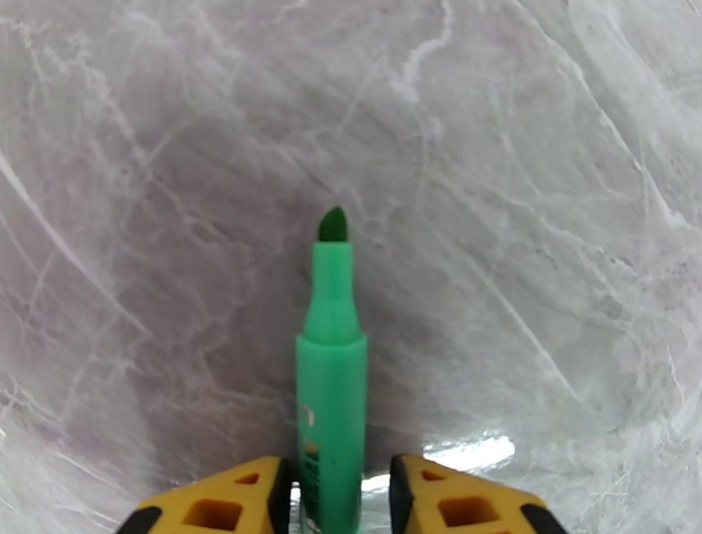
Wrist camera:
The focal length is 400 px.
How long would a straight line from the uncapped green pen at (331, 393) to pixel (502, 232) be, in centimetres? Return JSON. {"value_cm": 5.7}
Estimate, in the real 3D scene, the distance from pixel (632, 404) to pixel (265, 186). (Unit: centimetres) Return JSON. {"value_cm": 14.8}
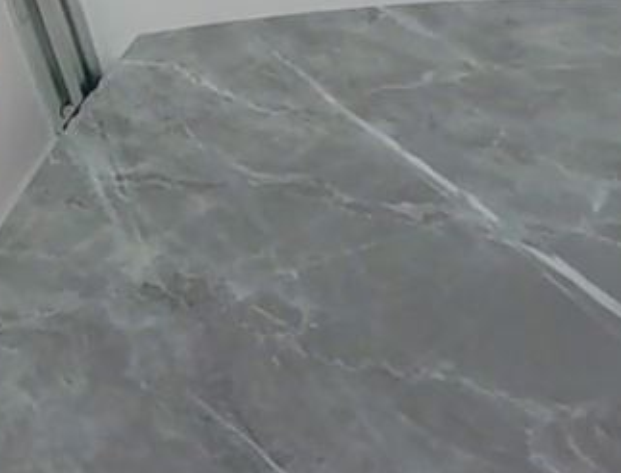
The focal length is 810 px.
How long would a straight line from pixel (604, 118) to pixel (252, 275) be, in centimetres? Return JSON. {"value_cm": 16.6}
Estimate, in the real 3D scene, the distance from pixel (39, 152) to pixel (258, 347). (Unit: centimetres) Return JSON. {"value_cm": 28.3}
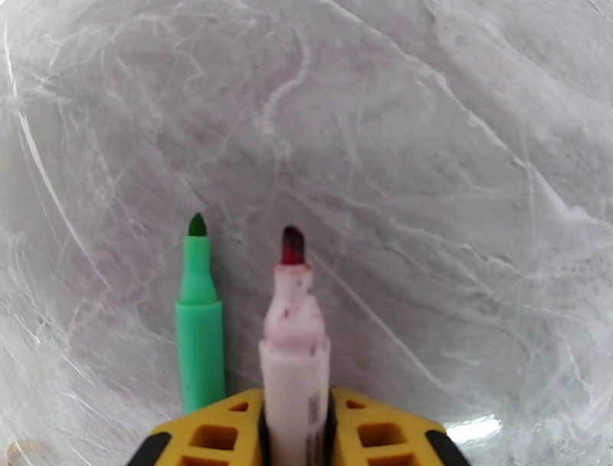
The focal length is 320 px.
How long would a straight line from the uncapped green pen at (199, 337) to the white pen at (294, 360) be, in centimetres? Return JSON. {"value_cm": 3.8}
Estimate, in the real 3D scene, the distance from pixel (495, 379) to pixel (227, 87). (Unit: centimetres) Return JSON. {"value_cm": 13.7}
